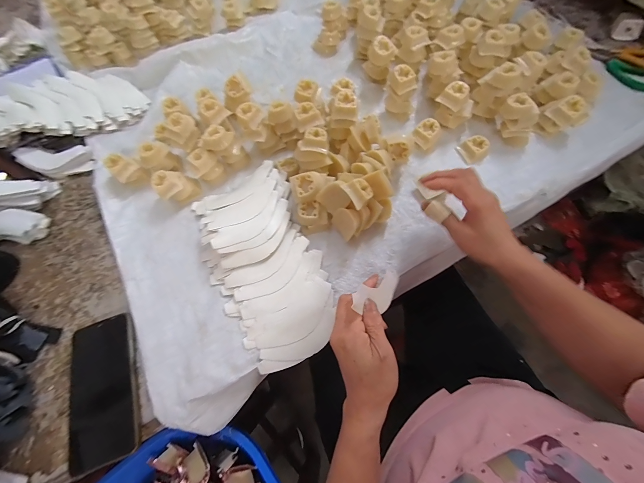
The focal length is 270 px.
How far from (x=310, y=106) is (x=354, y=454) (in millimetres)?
425

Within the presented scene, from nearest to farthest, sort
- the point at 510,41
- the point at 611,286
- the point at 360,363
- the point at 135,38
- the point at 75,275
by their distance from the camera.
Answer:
the point at 360,363
the point at 75,275
the point at 510,41
the point at 135,38
the point at 611,286

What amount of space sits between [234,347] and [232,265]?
4.10 inches

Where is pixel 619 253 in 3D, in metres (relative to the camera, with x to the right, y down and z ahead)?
(1.108, 0.047, 1.021)

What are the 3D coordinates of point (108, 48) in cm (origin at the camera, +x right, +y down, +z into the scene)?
(-43.2, -39.1, 55.7)

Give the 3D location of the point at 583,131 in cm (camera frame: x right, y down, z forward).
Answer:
(42.4, -17.8, 44.5)

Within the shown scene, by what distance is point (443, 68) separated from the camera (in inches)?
16.93

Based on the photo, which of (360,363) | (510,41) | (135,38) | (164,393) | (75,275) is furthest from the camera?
(135,38)

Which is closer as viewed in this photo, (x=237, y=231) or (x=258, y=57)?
(x=237, y=231)

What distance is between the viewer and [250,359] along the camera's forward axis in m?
0.343

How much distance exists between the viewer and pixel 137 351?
1.160 ft

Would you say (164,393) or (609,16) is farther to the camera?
(609,16)

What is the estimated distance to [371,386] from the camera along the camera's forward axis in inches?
10.03

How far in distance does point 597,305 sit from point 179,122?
581 mm

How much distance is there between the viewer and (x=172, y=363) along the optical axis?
1.119 feet

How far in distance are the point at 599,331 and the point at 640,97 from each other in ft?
1.539

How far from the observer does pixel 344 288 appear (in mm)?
370

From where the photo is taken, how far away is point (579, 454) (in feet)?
0.676

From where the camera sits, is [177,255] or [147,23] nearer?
[177,255]

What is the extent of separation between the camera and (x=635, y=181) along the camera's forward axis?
0.859 meters

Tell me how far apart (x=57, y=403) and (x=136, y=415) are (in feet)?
0.363

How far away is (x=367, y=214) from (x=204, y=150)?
266 mm

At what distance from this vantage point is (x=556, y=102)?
419 millimetres
